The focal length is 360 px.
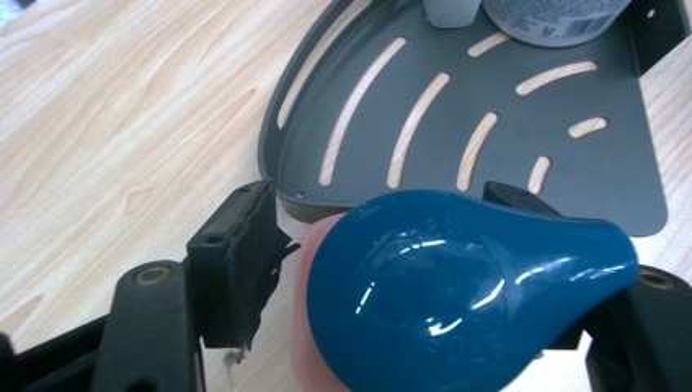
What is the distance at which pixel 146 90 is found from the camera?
0.242m

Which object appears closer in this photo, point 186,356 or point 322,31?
point 186,356

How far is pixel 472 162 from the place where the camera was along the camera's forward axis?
21.0 cm

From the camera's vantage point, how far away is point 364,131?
0.720ft

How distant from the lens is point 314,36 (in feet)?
0.662

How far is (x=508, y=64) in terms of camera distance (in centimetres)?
22.8

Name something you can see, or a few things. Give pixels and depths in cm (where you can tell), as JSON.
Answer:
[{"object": "pink bottle", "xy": [306, 348]}, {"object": "dark slotted caddy", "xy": [456, 105], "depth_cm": 22.2}]

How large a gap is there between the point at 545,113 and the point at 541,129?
0.040 feet

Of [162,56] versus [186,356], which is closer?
[186,356]

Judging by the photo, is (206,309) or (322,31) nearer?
(206,309)

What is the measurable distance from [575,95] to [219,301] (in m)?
0.239

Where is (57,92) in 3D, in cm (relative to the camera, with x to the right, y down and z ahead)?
(-20.2, -7.3, 24.6)

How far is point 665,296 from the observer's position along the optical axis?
0.205ft

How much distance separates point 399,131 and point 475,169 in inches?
2.00

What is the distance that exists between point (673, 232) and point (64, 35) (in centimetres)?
41.8

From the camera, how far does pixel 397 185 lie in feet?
0.679

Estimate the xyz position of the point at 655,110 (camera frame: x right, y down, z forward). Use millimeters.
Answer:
(189, -53, 216)

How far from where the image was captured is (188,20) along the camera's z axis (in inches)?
10.16
